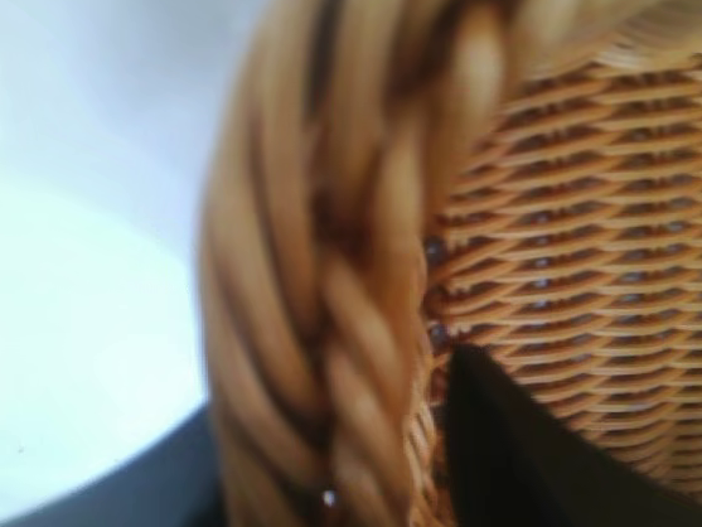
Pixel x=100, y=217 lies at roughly 0.130m from the camera.
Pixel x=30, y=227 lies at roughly 0.128m from the camera.
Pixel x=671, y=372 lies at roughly 0.160m from the camera.
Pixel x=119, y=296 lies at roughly 0.137m from the camera.
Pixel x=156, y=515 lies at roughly 0.065m from the camera.
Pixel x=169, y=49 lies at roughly 0.121m from the camera.
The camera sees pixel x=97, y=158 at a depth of 0.126m.
